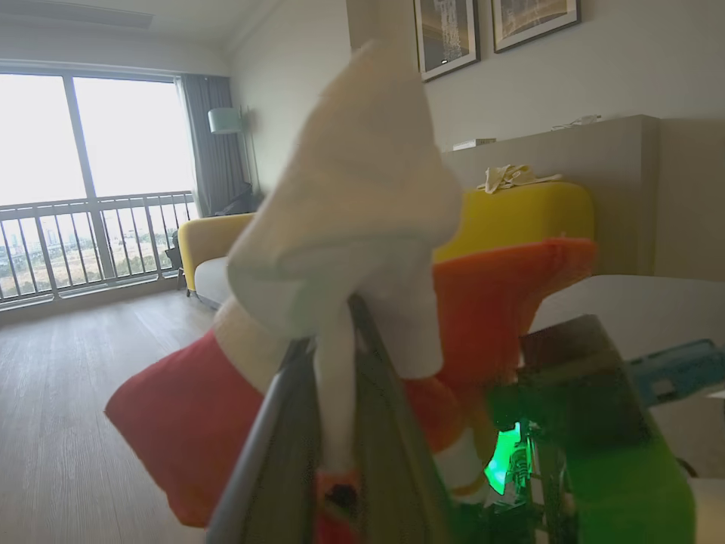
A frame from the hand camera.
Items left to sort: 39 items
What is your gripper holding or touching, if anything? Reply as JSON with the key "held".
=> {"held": "a soft item with white, red and orange parts"}
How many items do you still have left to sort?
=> I have 39 items left to sort.
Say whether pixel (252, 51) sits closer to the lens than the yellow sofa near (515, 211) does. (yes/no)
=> No.
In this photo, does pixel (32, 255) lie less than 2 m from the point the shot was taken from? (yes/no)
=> No.
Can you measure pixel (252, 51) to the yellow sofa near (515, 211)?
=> 2.85 m.
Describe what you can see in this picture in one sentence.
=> A gripper holds up a soft white, red and orange item in a bright living room with a yellow sofa, framed pictures on the wall and a large window with a railing.
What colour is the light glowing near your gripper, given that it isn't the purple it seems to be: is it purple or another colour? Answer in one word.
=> Green
